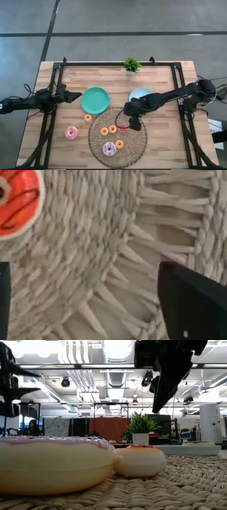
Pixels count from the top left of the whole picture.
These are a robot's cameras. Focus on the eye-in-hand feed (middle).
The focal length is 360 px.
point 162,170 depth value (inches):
7.8
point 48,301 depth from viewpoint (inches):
7.9
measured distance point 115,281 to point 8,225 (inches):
2.6
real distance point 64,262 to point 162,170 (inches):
2.9
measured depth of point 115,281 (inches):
7.9
